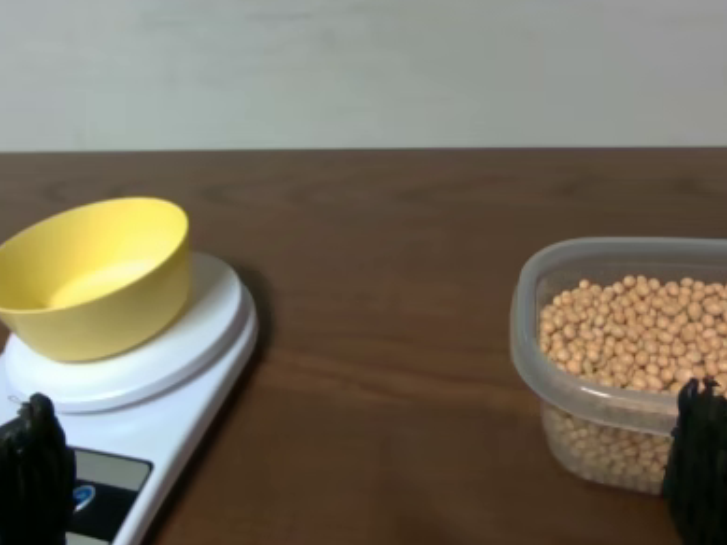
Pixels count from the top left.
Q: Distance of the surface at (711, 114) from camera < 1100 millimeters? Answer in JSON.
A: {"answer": true}
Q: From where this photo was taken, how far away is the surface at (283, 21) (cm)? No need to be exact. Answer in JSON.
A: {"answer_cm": 57}
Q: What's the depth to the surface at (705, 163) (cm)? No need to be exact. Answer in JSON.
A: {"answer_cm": 51}
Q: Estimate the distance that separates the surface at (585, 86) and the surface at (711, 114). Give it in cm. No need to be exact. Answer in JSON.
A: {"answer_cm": 11}
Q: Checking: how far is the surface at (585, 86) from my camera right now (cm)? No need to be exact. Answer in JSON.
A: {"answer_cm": 53}
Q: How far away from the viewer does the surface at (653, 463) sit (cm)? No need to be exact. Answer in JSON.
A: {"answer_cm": 25}
